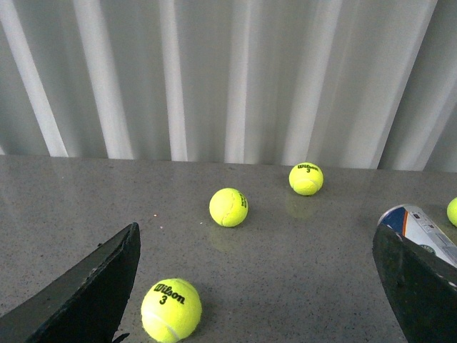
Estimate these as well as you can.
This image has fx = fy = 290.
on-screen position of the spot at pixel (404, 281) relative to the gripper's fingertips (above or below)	Below.
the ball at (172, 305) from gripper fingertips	25cm.
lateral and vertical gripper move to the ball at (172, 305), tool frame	7cm to the left; 21cm down.
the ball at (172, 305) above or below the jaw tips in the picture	Below.
